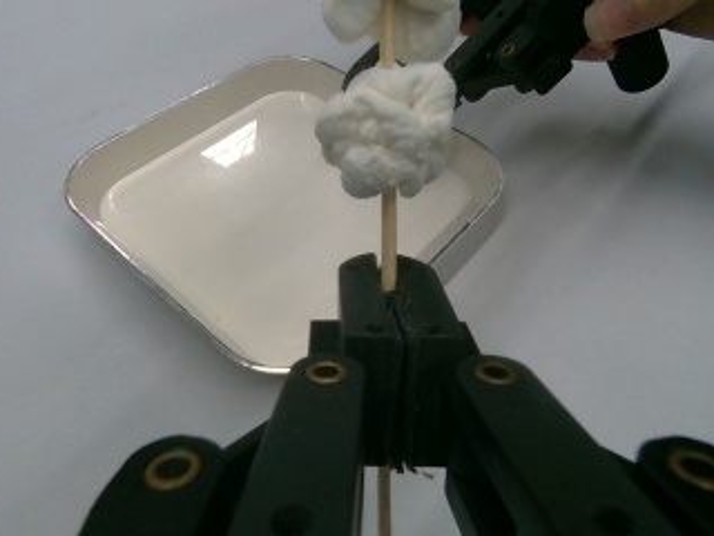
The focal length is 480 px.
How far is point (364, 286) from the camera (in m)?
0.096
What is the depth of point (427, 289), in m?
0.094
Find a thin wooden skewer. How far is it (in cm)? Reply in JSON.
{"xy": [389, 231], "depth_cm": 9.7}
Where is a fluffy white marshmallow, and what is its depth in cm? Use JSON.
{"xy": [389, 126], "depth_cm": 8.6}
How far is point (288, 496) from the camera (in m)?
0.050
